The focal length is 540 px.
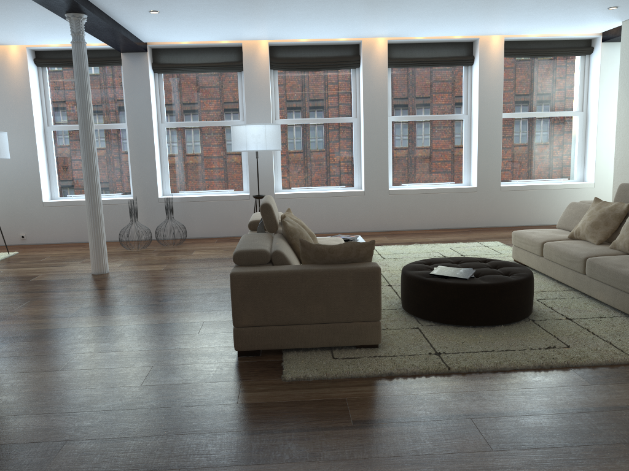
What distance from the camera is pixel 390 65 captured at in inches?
344

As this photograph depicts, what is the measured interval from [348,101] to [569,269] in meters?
4.96

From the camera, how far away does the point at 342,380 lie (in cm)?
325

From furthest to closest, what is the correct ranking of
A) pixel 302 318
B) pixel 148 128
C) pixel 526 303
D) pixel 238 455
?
pixel 148 128 > pixel 526 303 > pixel 302 318 > pixel 238 455

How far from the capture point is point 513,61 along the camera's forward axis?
894cm

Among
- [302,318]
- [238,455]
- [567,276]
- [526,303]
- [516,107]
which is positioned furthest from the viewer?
[516,107]

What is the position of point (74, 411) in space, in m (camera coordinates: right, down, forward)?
(-1.30, 0.96, 2.96)

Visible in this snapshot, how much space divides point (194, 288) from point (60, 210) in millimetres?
4201

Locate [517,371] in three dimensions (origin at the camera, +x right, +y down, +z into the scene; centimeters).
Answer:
(123, 83, 331)

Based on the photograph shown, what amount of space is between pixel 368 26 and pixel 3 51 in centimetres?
544

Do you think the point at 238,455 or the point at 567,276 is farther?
the point at 567,276

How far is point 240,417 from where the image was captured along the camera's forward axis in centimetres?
283

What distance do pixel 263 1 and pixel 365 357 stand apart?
430 cm

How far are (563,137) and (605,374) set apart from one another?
688 centimetres

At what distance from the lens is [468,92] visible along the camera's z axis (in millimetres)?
8945

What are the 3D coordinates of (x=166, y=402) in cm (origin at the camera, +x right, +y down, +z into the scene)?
(-83, 93, 303)

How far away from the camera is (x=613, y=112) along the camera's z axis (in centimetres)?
879

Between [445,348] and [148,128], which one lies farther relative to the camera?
[148,128]

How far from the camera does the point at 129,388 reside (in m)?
3.23

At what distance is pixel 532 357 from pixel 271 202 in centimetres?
240

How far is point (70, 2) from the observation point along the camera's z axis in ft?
18.0

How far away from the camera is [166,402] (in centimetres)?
303

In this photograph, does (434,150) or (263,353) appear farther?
(434,150)
